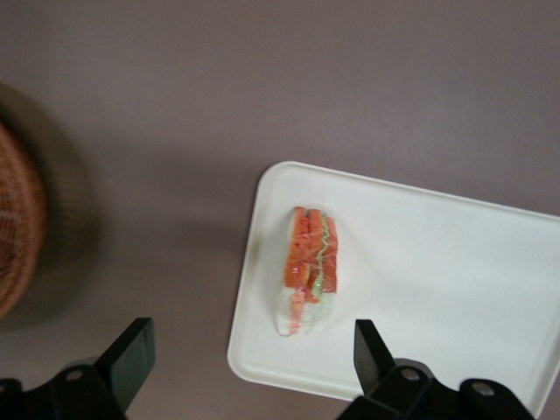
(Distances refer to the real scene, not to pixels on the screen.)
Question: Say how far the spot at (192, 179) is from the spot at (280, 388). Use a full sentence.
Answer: Measured in 3D, the distance from the spot at (192, 179) to the spot at (280, 388) is 272 millimeters.

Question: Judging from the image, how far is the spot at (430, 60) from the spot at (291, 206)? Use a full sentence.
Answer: Taking depth into account, the spot at (430, 60) and the spot at (291, 206) are 199 millimeters apart.

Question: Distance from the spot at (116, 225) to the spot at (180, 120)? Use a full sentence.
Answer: The straight-line distance between the spot at (180, 120) and the spot at (116, 225) is 139 millimeters.

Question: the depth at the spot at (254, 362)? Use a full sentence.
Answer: In camera coordinates, the spot at (254, 362) has a depth of 406 millimeters.

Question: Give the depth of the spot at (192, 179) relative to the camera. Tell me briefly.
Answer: The spot at (192, 179) is at a depth of 366 millimeters.

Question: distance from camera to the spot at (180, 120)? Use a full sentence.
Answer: The spot at (180, 120) appears at a camera distance of 353 millimeters.

